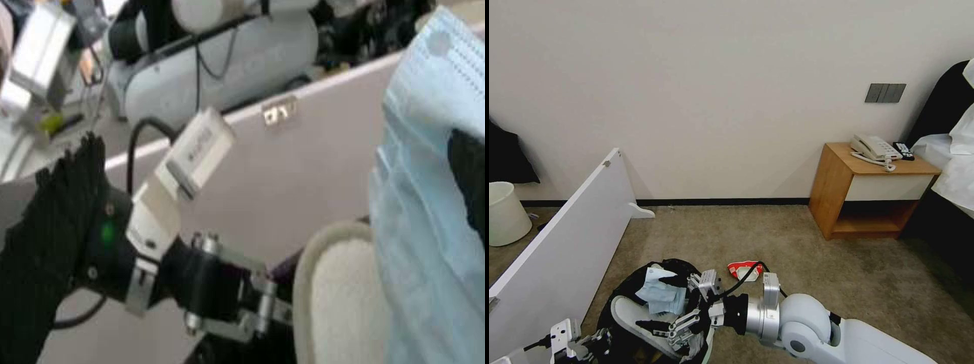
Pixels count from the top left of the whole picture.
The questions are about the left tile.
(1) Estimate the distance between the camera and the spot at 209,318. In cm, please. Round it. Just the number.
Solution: 23
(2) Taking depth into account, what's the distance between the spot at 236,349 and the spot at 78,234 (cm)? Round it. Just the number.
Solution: 16
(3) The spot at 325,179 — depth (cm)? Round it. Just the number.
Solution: 56
